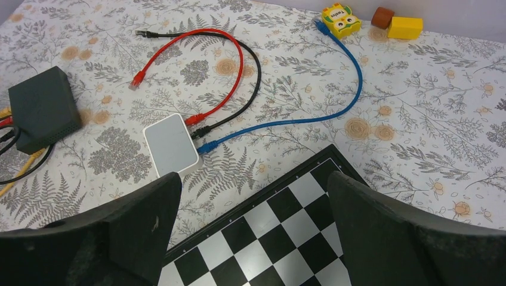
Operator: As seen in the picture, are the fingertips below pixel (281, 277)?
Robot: No.
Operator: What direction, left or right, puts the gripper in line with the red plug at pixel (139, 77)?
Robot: For the red plug at pixel (139, 77), it's left.
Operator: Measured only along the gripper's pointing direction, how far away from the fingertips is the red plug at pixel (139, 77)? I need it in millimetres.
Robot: 338 millimetres forward.
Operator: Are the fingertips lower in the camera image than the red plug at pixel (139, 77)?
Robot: Yes.
